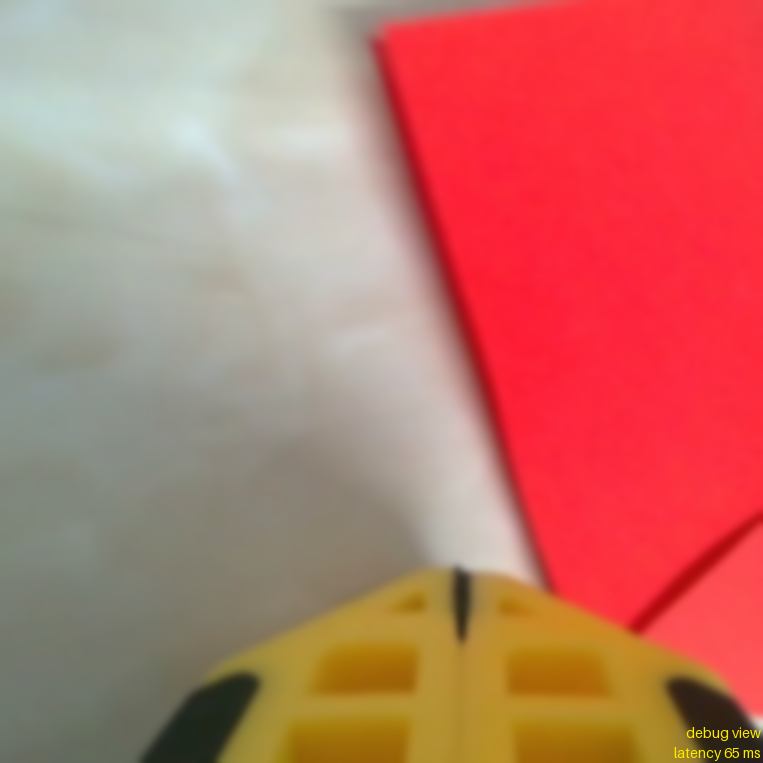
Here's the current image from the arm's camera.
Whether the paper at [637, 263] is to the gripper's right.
Yes.
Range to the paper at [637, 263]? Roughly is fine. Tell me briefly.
The paper at [637, 263] appears at a camera distance of 12 centimeters.
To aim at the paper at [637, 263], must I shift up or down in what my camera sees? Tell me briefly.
In the gripper's camera frame, the direction toward the paper at [637, 263] is up.
